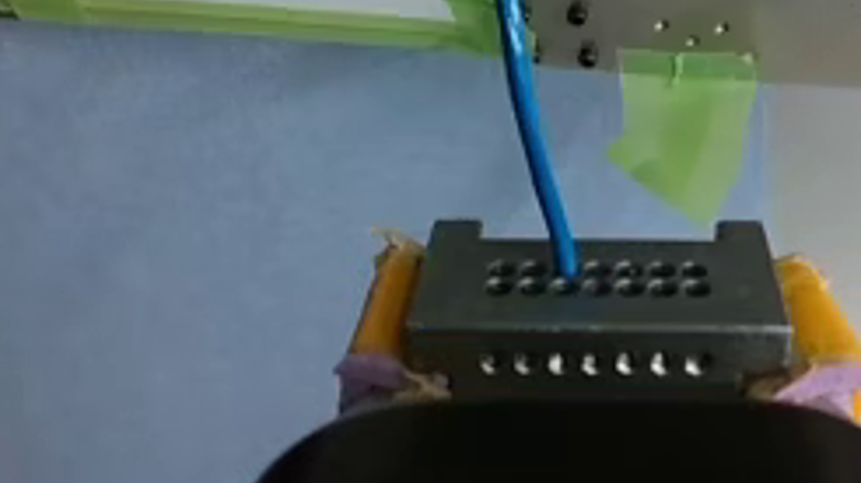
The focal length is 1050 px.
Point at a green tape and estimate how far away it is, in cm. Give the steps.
Position in the image: (687, 92)
Opposite edges: (673, 205), (690, 55)
Size in the image = √((690 − 673)² + (205 − 55)²) = 151 px
True size ≈ 7.7 cm
Depth = focal length × true size / size in the image = 1050 × 7.7 / 151 = 53.5 cm
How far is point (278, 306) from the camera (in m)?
0.774
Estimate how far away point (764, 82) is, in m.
0.537
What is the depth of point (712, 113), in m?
0.547
